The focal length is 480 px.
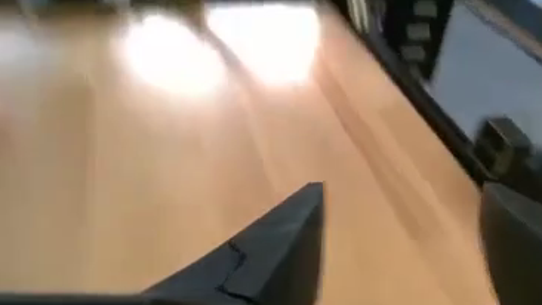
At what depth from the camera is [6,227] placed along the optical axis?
38.7cm

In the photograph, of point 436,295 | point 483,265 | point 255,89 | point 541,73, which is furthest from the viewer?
point 541,73

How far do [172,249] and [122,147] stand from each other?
0.128 meters

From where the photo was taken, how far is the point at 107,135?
469 millimetres

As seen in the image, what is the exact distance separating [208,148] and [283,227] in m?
0.383

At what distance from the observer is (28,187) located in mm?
419

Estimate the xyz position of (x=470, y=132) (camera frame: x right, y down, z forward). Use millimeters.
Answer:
(212, -21, 486)

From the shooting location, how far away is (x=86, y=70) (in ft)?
1.803

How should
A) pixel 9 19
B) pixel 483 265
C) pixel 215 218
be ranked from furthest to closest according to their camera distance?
pixel 9 19, pixel 215 218, pixel 483 265

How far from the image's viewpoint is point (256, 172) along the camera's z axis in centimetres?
43.9

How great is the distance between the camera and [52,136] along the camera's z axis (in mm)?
465

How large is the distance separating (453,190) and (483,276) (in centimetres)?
36.3

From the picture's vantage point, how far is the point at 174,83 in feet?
1.764

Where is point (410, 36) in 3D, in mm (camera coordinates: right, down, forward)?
(239, -199, 786)

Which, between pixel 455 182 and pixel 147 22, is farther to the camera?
pixel 147 22

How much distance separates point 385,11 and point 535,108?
1338 millimetres

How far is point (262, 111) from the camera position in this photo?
507 mm

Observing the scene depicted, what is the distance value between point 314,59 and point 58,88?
0.281 meters

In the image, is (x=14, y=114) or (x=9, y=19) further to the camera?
(x=9, y=19)

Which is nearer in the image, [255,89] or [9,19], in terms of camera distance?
[255,89]

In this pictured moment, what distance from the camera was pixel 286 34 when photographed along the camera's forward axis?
0.635 meters

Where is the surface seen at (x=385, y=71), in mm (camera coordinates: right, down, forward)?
(143, -101, 582)

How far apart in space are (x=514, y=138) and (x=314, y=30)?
0.335 meters
